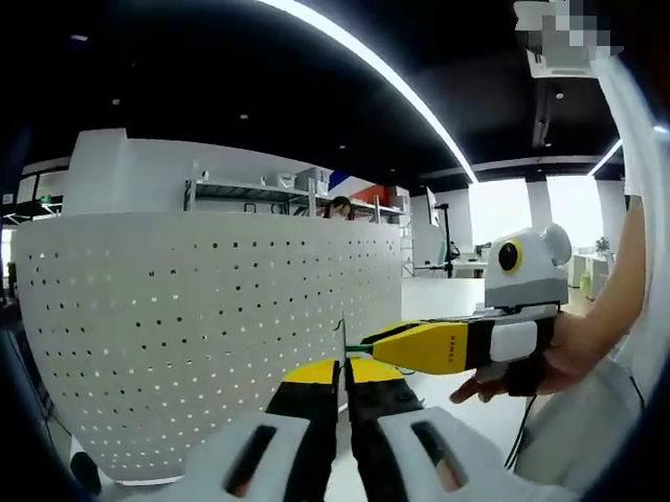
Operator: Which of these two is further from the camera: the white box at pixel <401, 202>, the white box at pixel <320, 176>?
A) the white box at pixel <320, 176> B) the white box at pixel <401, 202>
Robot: B
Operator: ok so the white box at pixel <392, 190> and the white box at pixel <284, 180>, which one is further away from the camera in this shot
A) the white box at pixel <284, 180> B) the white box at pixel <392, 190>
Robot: B
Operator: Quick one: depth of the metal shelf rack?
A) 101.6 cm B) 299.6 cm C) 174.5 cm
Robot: B
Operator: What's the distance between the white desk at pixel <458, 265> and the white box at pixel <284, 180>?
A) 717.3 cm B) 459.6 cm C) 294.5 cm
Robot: C
